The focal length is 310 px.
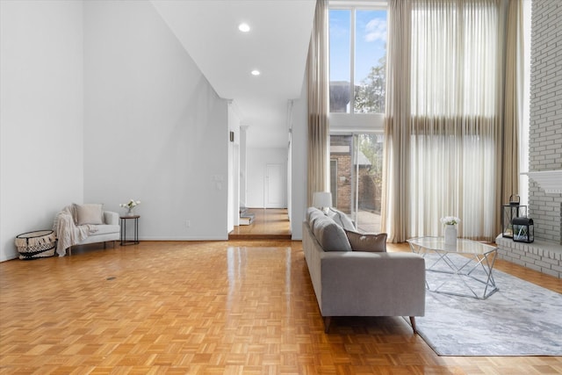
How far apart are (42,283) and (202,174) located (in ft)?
11.0

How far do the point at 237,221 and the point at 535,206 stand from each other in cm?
603

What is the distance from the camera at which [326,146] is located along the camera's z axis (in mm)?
6438

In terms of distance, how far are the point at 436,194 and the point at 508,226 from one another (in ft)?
4.83

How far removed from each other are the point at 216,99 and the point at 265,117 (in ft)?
6.44

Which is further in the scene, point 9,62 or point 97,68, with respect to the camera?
point 97,68

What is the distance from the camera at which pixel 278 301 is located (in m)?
3.10

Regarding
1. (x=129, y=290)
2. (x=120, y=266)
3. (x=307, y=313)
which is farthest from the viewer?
(x=120, y=266)

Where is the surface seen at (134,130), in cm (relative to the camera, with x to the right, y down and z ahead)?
(-310, -121, 646)

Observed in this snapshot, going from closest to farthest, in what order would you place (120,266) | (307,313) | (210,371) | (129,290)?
(210,371)
(307,313)
(129,290)
(120,266)

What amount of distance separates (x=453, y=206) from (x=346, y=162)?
245 centimetres

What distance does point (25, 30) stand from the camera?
16.8 feet

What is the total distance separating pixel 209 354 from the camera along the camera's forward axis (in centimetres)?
213

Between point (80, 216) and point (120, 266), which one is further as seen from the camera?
point (80, 216)

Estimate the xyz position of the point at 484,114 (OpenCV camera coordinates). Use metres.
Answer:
(4.31, -1.54, 6.46)

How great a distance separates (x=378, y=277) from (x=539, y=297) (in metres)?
2.21

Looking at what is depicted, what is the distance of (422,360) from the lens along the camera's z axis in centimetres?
207

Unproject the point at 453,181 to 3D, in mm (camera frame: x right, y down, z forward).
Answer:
(3669, -131, 6488)

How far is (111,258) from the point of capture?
16.4ft

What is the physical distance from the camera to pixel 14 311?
2873mm

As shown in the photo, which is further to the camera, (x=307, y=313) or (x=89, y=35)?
(x=89, y=35)

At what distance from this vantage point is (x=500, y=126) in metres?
6.44

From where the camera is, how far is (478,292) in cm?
336
